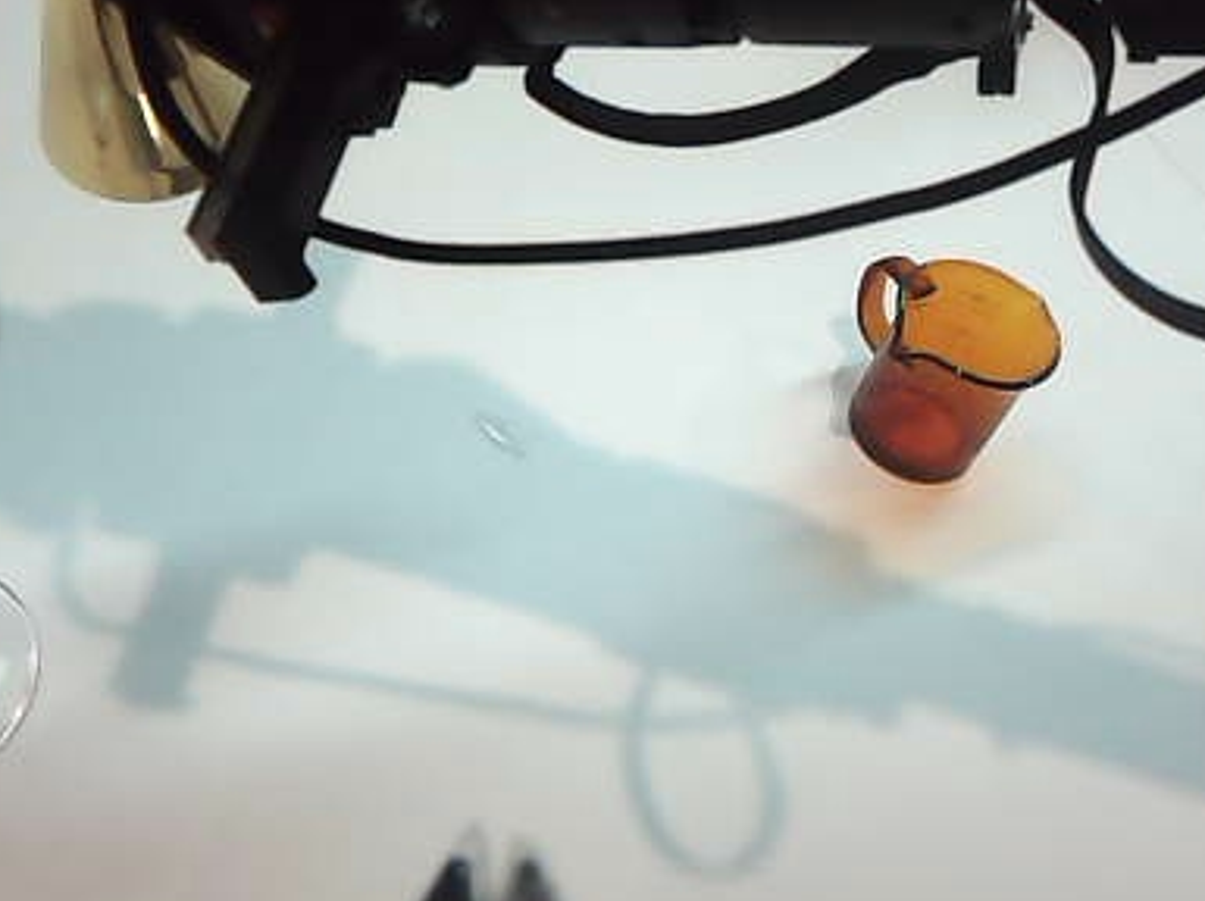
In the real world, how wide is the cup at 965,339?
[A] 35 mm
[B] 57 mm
[B]
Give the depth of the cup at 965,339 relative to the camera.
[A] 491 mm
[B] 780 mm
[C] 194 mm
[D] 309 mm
[A]
